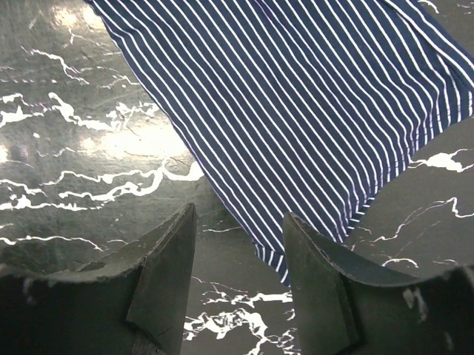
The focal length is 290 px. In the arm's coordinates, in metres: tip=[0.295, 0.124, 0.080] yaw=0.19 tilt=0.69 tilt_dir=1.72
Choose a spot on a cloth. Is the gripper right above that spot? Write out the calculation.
Cloth: at (301, 103)
Where the gripper would land: (234, 190)
Offset right in the image ~ 0.048 m
Offset up in the image ~ 0.063 m
Image right, in the arm's axes = (cos(yaw), sin(yaw)) = (cos(0.19), sin(0.19)) = (0.982, 0.189)
Image up, in the arm's axes = (-sin(yaw), cos(yaw)) = (-0.189, 0.982)
Move = offset right * image right + offset up * image up = 0.048 * (0.982, 0.189) + 0.063 * (-0.189, 0.982) = (0.035, 0.071) m
Target = tip + move = (0.295, 0.124) + (0.035, 0.071) = (0.330, 0.195) m
Distance to move = sqrt(0.035**2 + 0.071**2) = 0.079 m
Lined up (within 0.02 m)? 0.079 >= 0.02, so no
